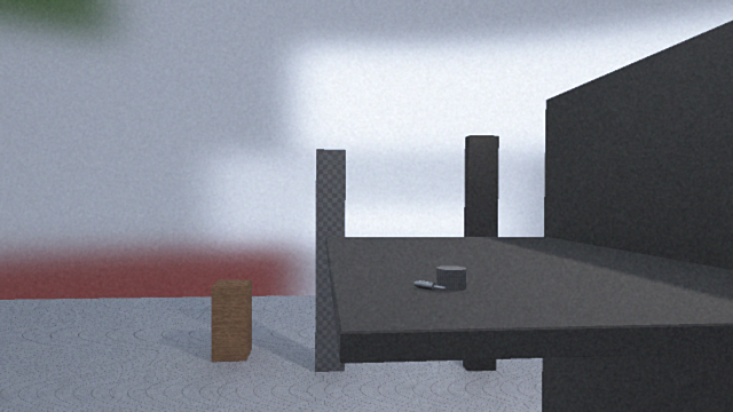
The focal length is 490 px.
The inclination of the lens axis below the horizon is 1 degree.
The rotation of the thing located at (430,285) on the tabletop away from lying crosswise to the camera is 44 degrees.
